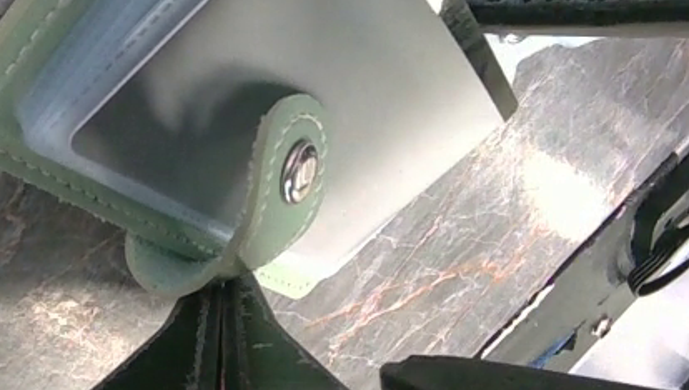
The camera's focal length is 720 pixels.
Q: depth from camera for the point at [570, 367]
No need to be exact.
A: 391 mm.
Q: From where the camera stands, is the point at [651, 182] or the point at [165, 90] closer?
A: The point at [165, 90].
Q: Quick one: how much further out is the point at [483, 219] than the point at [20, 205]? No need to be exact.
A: 122 mm.
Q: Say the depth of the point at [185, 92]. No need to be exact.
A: 97 mm.
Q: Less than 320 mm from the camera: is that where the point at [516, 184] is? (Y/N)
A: Y.
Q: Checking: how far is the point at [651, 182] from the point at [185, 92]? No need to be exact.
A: 273 mm.
